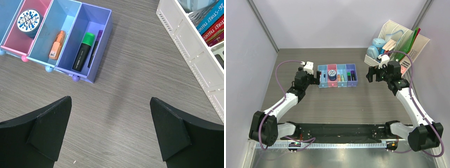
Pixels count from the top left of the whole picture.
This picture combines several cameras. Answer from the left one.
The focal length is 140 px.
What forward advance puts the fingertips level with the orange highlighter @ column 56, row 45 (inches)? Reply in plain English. To be level with the orange highlighter @ column 56, row 45, the gripper must still advance 9.1 inches.
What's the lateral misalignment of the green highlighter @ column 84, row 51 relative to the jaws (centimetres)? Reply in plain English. The side-to-side move that centers the gripper on the green highlighter @ column 84, row 51 is 7.1 centimetres to the left.
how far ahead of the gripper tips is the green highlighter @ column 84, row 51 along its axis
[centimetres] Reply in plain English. Only counting the approach direction, the green highlighter @ column 84, row 51 is forward of the fingertip plane by 20.9 centimetres.
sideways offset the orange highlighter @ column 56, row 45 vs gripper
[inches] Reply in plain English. With respect to the gripper tips, the lateral displacement of the orange highlighter @ column 56, row 45 is 5.9 inches to the left.
